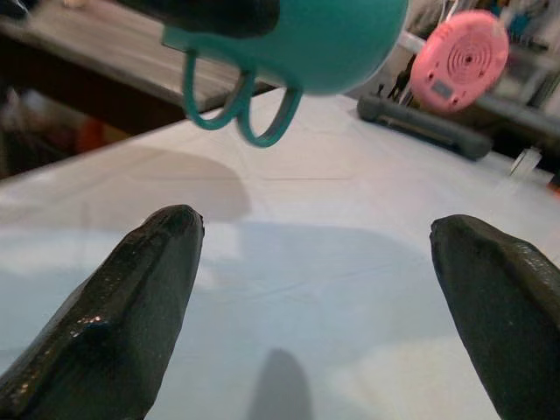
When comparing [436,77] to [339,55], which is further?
[436,77]

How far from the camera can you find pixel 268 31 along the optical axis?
4.37 inches

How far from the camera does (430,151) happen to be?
50.8 centimetres

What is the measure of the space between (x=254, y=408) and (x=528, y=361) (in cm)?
9.7

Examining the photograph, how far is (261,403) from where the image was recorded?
0.431 feet

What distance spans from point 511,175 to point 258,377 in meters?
0.535

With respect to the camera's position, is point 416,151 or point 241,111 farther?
point 416,151

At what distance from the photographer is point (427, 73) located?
549 millimetres

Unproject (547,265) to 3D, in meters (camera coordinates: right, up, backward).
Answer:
(0.052, -0.012, -0.069)

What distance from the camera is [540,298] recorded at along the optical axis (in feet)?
0.205

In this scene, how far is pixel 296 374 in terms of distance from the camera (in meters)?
0.146

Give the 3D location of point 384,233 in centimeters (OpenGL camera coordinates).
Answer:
(8.1, -2.1, -27.1)

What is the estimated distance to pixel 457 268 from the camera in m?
0.089

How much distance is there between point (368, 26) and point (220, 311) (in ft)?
0.443

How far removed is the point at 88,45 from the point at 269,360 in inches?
18.16

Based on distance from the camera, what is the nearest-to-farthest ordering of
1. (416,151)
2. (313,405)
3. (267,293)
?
(313,405) < (267,293) < (416,151)

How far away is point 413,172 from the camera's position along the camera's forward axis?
1.348 ft

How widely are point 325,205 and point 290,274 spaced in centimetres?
9.5

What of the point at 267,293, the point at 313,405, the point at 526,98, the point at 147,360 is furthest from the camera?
the point at 526,98

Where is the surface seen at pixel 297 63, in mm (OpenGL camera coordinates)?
(7, 56, -139)

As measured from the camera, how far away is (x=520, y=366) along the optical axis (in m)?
0.067

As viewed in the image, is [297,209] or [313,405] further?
[297,209]

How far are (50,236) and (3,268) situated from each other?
25 mm
